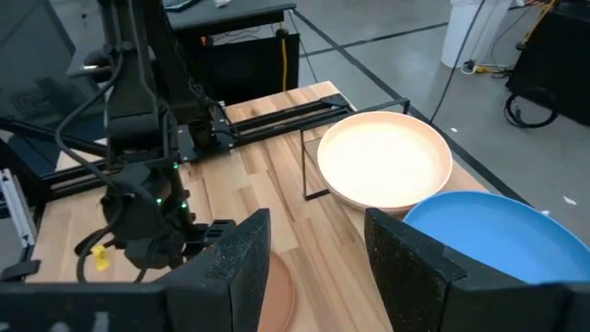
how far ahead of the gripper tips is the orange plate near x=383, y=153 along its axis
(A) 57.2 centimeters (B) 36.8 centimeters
B
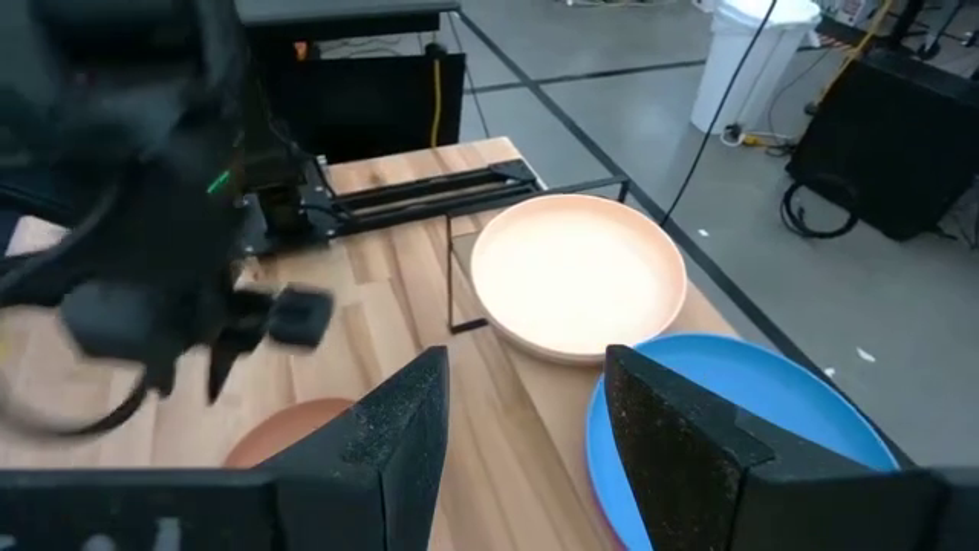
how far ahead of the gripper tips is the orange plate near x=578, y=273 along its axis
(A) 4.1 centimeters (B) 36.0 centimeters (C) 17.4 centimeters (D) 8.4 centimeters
B
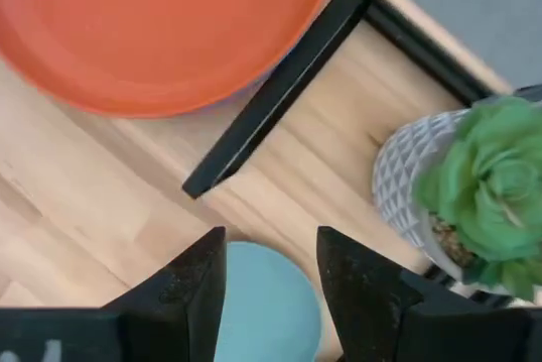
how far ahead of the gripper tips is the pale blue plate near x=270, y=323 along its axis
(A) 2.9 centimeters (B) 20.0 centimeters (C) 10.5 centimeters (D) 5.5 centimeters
B
